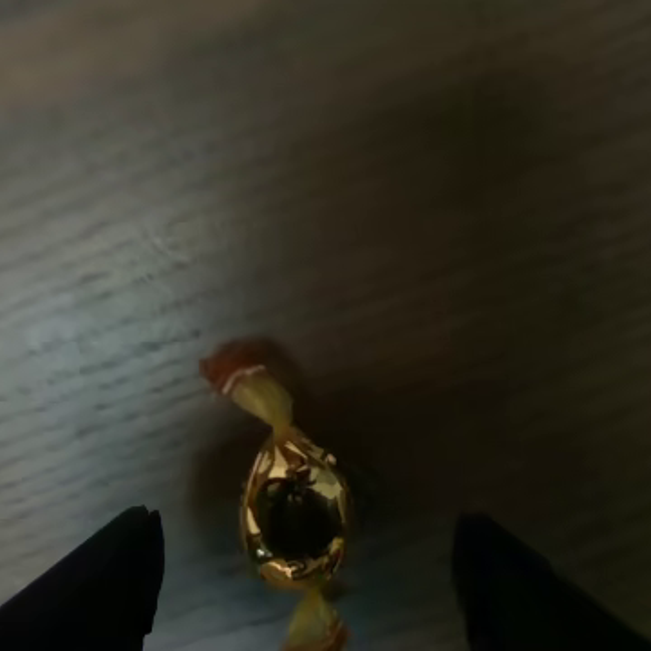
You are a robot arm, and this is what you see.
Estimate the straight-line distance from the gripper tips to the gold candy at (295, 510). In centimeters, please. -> Approximately 0.4 cm.
